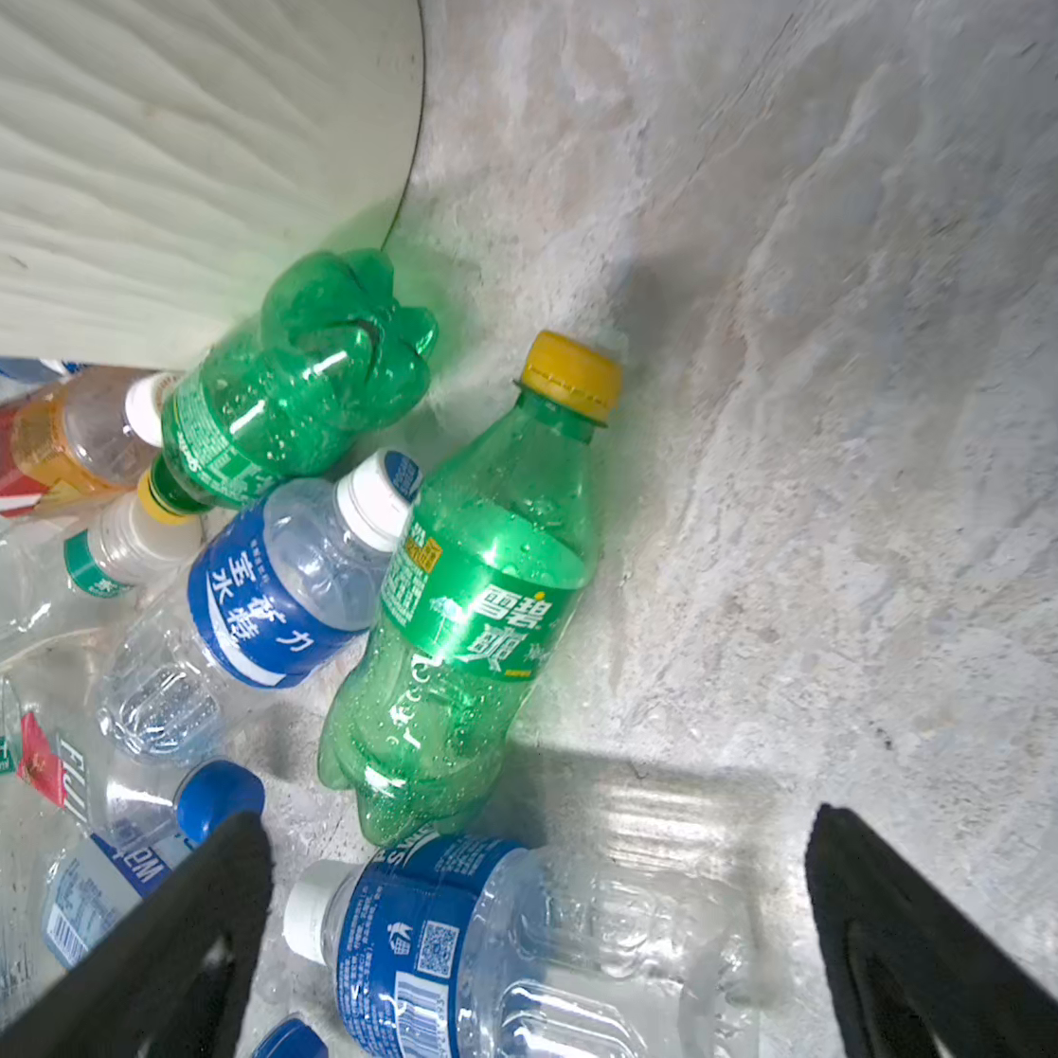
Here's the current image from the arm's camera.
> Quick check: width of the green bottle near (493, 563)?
about 55 mm
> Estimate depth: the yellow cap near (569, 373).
about 186 mm
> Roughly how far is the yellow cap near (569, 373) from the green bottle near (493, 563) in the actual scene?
about 55 mm
